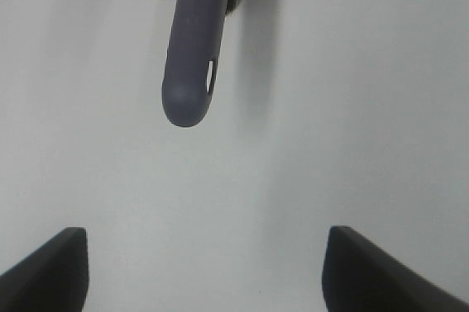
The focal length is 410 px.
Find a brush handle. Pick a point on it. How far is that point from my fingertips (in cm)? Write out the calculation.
Where the fingertips would meet: at (206, 256), depth ≈ 12.0 cm
Brush handle: at (194, 43), depth ≈ 22.8 cm
Ahead = object depth - fingertip depth = 22.8 - 12.0 = 10.8 cm
Right of the fingertips ≈ -0.6 cm
Down from the fingertips ≈ -9.0 cm
Straight-line distance = √(ahead² + right² + down²) = √(10.8² + (-0.6)² + (-9.0)²) = 14.1 cm
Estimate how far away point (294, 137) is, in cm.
35.4
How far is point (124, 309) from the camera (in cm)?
35.0
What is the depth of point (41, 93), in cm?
38.0
